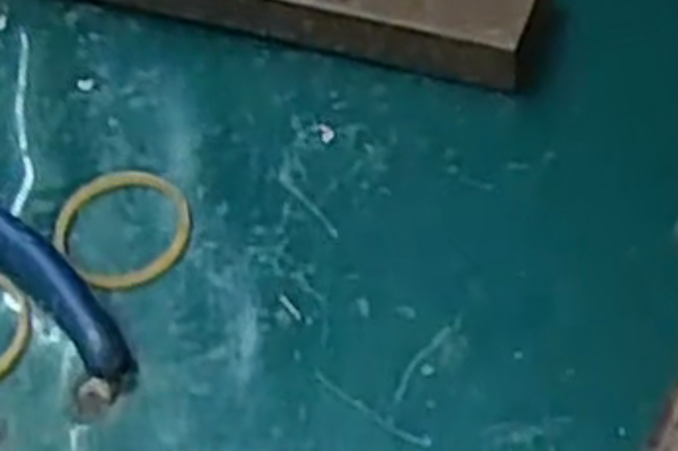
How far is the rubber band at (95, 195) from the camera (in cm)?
27.9
